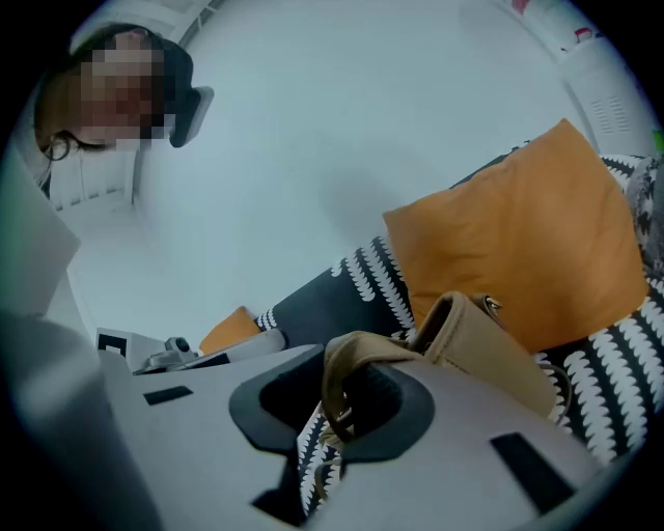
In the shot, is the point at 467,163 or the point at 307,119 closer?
the point at 467,163

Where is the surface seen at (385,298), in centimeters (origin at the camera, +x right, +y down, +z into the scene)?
(16.7, 10.5, 48.9)

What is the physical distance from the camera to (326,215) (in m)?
0.59

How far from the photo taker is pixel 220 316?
1.17m

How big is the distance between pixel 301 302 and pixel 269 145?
697mm

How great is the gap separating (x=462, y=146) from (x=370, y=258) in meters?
0.50

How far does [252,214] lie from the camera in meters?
0.70

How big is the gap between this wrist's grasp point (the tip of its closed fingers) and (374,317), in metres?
0.46

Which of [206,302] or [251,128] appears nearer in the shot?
[251,128]

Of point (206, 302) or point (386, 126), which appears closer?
point (386, 126)

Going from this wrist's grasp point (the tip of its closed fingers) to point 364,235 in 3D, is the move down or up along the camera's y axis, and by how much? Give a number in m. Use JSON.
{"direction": "up", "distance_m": 0.164}

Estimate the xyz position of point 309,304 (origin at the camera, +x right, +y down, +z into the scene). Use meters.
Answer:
(-0.102, 0.165, 0.657)

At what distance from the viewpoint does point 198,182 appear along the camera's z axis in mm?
728

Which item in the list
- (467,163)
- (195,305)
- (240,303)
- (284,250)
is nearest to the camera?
(467,163)

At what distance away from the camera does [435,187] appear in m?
0.44

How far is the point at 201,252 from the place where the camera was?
0.95 m

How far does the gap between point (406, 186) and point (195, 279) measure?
5.392ft

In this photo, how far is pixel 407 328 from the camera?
483mm

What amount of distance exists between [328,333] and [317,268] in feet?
0.94

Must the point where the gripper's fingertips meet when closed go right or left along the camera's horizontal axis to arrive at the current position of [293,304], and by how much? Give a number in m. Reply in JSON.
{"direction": "left", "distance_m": 0.179}

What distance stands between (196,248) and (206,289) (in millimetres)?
367

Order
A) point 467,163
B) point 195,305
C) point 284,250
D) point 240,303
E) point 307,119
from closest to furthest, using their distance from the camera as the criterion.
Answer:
point 467,163 < point 307,119 < point 284,250 < point 240,303 < point 195,305

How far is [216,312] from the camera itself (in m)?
1.17

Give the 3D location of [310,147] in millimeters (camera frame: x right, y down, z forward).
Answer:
(-86, -446, 510)

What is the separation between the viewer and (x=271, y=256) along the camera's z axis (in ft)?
2.46

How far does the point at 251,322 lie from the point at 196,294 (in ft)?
2.85

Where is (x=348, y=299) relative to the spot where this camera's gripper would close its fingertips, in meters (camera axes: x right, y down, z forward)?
(0.059, 0.068, 0.453)
